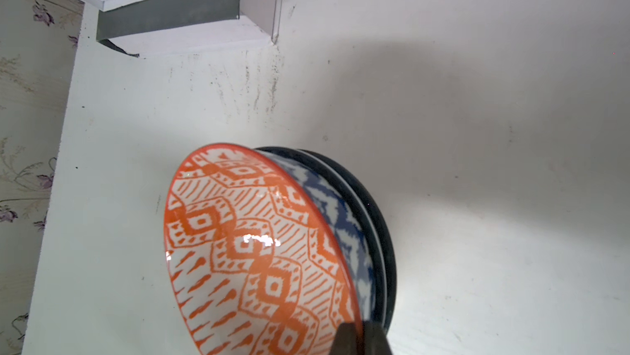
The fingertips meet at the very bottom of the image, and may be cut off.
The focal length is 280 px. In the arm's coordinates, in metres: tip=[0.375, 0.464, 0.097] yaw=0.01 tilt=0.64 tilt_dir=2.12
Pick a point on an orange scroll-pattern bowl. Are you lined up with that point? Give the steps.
Orange scroll-pattern bowl: at (262, 288)
Spot straight below the gripper: (405, 275)
Error right in the picture ≈ -0.070 m
Error up in the picture ≈ -0.002 m
Picture right, in the arm's axes = (cos(yaw), sin(yaw)) = (cos(0.01), sin(0.01)) = (1.000, 0.010)
Picture up, in the arm's axes = (-sin(yaw), cos(yaw)) = (-0.010, 1.000)
Move = error right × picture right + error up × picture up = -0.070 × (1.000, 0.010) + (-0.002) × (-0.010, 1.000) = (-0.070, -0.003) m
Target = tip + move = (0.375, 0.464) + (-0.070, -0.003) = (0.305, 0.461) m
Distance to move = √((-0.070)² + (-0.003)²) = 0.070 m
Lined up (within 0.02 m)? 0.070 ≥ 0.02, so no
